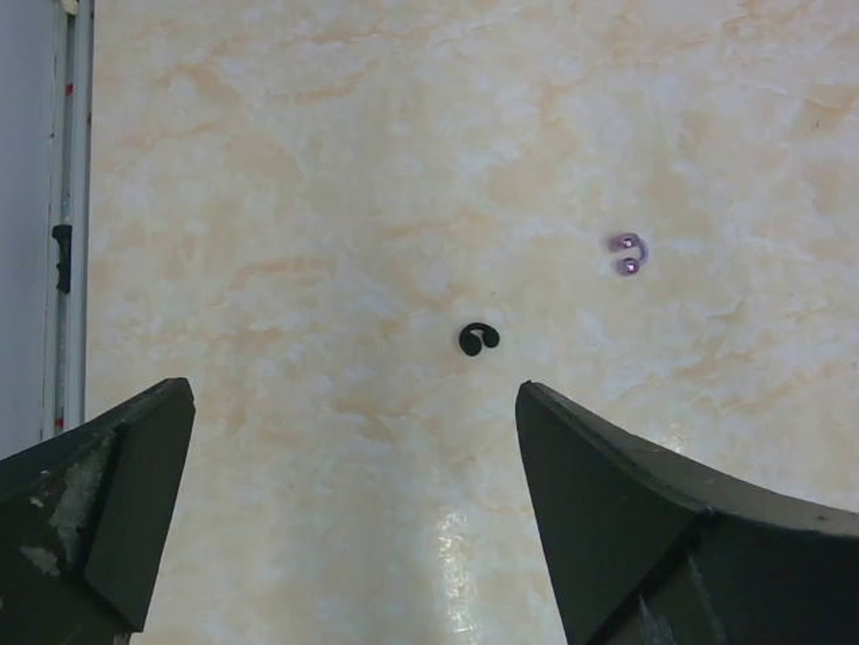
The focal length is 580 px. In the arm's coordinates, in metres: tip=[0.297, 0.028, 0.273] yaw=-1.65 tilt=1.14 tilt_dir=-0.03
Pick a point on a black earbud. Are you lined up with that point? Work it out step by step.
Black earbud: pixel (475, 329)
Where the gripper would land, going straight down: (392, 451)
Error right in the picture ≈ 0.060 m
Error up in the picture ≈ 0.083 m
Picture right, in the arm's axes = (cos(yaw), sin(yaw)) = (cos(-1.65), sin(-1.65)) = (-0.079, -0.997)
Picture up, in the arm's axes = (-sin(yaw), cos(yaw)) = (0.997, -0.079)
Move = error right × picture right + error up × picture up = 0.060 × (-0.079, -0.997) + 0.083 × (0.997, -0.079) = (0.078, -0.066) m
Target = tip + move = (0.297, 0.028) + (0.078, -0.066) = (0.375, -0.038) m
Length of the move = √(0.078² + (-0.066)²) = 0.102 m
Lined up (within 0.02 m)? 0.102 ≥ 0.02, so no
